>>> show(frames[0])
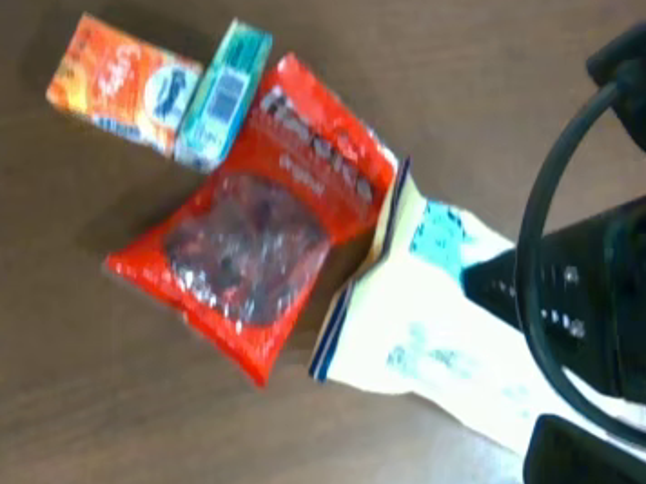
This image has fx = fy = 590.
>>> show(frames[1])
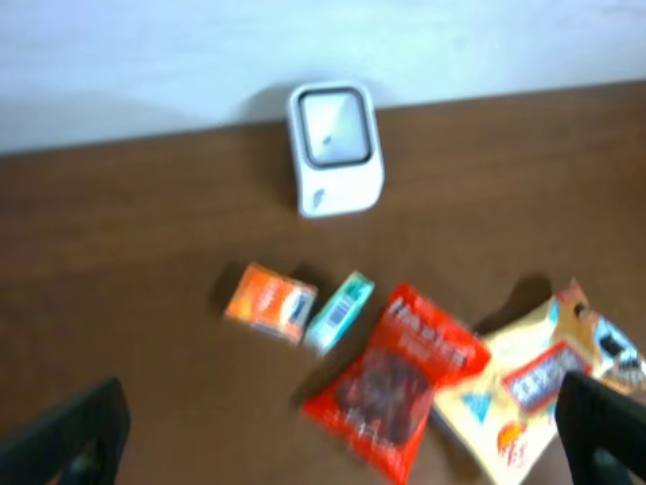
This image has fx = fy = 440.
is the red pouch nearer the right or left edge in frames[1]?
right
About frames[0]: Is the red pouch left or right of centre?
left
